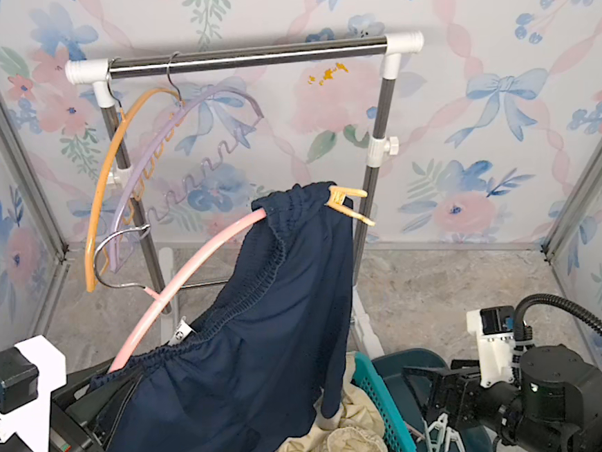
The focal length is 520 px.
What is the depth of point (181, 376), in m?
0.508
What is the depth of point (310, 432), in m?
0.790
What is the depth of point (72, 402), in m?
0.407
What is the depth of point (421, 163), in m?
1.101
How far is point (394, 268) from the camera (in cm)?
119.9
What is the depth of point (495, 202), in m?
1.176
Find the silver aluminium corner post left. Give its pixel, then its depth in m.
(1, 113), 0.973 m
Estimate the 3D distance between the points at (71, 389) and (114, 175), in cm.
44.1
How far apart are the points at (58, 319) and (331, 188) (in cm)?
80.8
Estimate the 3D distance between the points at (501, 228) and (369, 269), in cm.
34.3
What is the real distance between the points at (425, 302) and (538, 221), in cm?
36.3
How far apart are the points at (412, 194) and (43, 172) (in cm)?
81.0
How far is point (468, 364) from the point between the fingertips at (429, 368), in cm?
5.3
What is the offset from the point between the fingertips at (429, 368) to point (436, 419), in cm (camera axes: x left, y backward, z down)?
1.5, 7.8, 5.0
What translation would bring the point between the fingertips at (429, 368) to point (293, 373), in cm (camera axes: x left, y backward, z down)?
17.9, -16.0, 2.9
